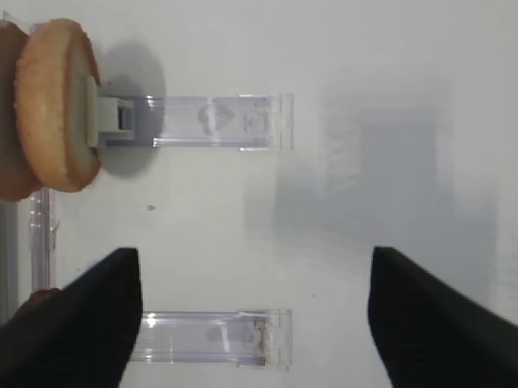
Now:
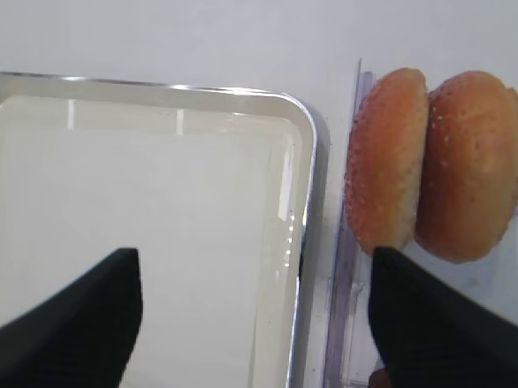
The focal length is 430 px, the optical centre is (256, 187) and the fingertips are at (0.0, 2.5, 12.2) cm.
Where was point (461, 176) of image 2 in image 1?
[20, 115]
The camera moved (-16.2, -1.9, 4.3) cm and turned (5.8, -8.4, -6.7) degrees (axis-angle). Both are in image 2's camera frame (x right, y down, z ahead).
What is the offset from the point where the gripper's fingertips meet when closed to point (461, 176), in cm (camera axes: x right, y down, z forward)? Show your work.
Match in image 1: (20, 115)
Lens distortion: small
Corrected for the turn = (20, 115) rotated by (-5.8, 8.4, 6.7) degrees = (105, 141)
Disparity in x = 105 - 461 = -356 px
Pixels from centre = 105 - 256 = -151 px
Depth = (focal length * move right - pixels from centre * move ahead) / disparity = (430 * (-16.2) - (-151) * 4.3) / (-356) = (-6966 - (-649.3)) / (-356) = -6316.7 / (-356) = 17.7 cm
Right of the camera = (x - centre x) * depth / focal length = (461 - 256) * 17.7 / 430 = 8.4 cm
Down from the camera = (y - centre y) * depth / focal length = (176 - 187) * 17.7 / 430 = -0.5 cm
Offset = (right, down, depth) - fingertips = (8.4, -0.5, 17.7) - (0.0, 2.5, 12.2) = (8.4, -3.0, 5.5) cm
Between the fingers? no
